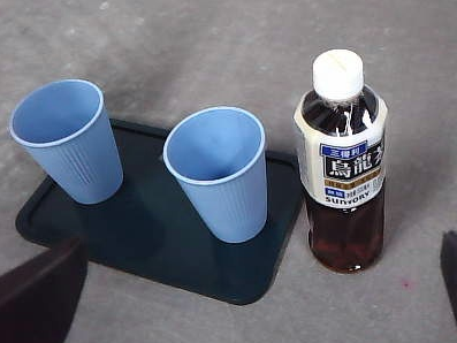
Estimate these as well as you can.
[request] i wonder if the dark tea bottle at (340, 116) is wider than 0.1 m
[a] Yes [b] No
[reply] b
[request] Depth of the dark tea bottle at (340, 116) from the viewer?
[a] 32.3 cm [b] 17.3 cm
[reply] a
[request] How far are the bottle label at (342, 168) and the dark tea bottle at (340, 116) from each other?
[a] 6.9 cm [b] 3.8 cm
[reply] b
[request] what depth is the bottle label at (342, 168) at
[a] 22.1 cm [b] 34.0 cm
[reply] b
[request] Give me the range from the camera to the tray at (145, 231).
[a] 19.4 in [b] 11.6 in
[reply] a
